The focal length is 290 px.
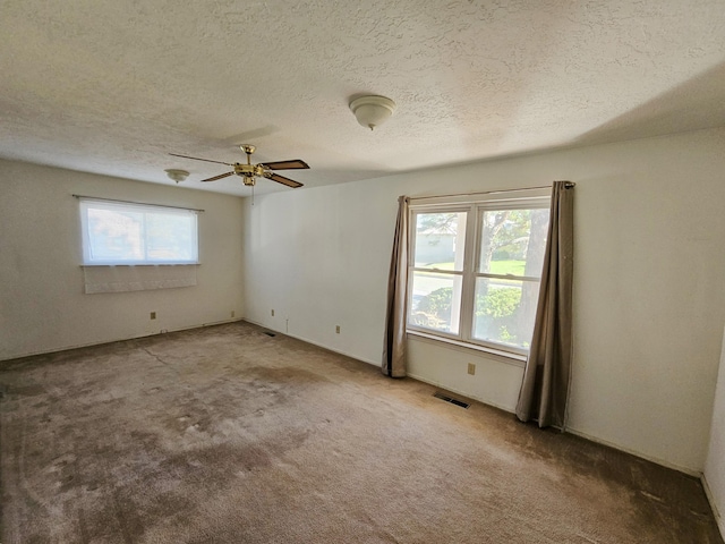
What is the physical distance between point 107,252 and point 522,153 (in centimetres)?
541

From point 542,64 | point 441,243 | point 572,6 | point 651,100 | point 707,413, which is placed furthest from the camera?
point 441,243

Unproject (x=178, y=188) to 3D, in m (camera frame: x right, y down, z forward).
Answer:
(-3.03, -1.37, 4.79)

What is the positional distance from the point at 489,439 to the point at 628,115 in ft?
8.17

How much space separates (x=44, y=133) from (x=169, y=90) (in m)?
1.71

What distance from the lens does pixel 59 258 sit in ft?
12.5

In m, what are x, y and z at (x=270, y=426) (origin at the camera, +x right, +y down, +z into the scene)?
(-0.77, 1.29, 2.43)

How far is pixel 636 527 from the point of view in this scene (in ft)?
5.35

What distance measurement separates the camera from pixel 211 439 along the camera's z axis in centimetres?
225

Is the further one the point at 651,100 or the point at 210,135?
the point at 210,135

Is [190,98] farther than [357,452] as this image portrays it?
No

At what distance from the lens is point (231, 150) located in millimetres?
2766

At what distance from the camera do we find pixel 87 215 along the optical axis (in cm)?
399

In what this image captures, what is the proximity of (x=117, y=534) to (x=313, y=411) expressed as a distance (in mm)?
1435

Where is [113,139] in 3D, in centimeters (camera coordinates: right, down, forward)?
(-221, -117, 258)

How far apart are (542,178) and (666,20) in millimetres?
1594

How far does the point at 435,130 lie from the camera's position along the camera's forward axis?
7.16 ft

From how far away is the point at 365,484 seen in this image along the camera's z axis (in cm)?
187

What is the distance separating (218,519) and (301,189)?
4032 mm

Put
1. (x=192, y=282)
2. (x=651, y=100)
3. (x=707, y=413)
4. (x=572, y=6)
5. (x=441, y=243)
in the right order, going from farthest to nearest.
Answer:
(x=192, y=282) → (x=441, y=243) → (x=707, y=413) → (x=651, y=100) → (x=572, y=6)

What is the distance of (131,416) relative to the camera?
98.3 inches

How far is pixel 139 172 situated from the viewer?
12.6 ft
